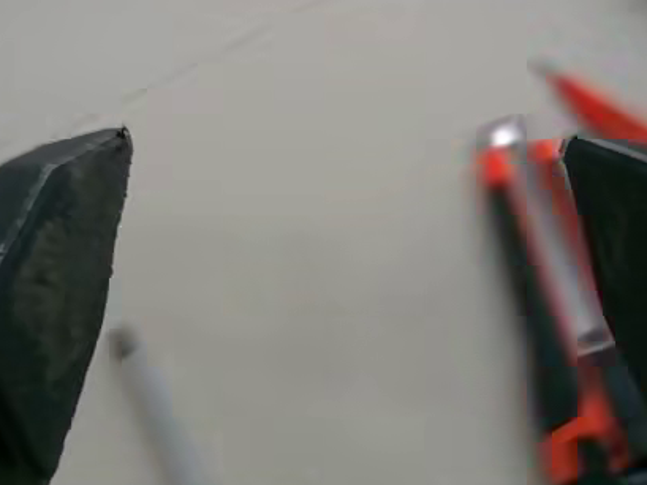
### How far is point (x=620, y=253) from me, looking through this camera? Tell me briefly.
Roughly 81 mm.

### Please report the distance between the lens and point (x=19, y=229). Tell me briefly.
Around 63 mm.

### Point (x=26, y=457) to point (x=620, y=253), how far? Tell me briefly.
approx 74 mm

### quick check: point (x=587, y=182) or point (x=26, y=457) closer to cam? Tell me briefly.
Point (x=26, y=457), it seems.

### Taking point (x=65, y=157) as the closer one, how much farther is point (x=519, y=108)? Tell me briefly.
141 mm more distance.

